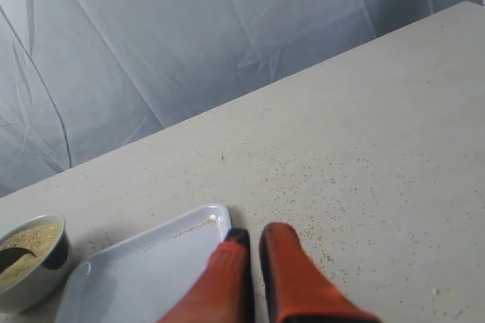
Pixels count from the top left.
1. Tell me whether the small white bowl near (34, 286) is left or right of the end effector.
left
2. how far forward must the claw go to be level with the small white bowl near (34, 286)
about 223 mm
3. How much up or down, in end-effector terms, separates the jaws' aim from the small white bowl near (34, 286)?
down 189 mm
